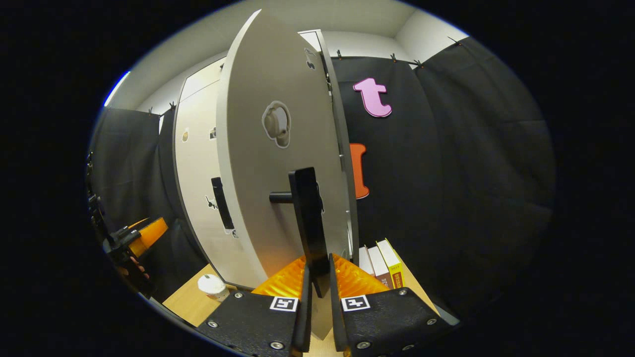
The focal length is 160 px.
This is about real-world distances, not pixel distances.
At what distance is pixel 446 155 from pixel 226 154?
94.5 cm

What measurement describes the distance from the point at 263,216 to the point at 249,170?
0.164ft

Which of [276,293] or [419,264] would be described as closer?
[276,293]

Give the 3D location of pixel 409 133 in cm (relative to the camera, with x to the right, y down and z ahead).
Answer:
(47.8, -29.5, 70.5)

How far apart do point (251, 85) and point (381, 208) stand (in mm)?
822

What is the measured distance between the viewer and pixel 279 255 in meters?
0.146

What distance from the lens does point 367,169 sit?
77.2 cm

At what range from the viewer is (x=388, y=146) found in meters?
0.735

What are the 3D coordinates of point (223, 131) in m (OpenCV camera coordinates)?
(-0.078, -0.047, 0.108)

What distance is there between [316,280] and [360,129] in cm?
77.5

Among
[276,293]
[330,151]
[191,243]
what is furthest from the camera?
[191,243]

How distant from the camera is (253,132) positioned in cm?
13.3

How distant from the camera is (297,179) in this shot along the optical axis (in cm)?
12.0

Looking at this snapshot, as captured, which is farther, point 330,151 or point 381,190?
point 381,190

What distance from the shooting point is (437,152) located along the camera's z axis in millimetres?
675

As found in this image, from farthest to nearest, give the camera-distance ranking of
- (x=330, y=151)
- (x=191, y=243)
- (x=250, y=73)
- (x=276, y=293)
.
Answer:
(x=191, y=243), (x=330, y=151), (x=250, y=73), (x=276, y=293)

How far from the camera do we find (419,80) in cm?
63.3

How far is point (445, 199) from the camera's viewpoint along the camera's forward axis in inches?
26.54

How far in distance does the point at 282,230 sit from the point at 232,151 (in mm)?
100

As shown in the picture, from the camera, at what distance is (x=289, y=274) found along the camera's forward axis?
10.8cm

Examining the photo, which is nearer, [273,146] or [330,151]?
[273,146]

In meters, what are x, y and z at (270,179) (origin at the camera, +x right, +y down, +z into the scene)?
(-0.047, -0.003, 0.150)

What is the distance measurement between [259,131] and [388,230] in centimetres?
87.4
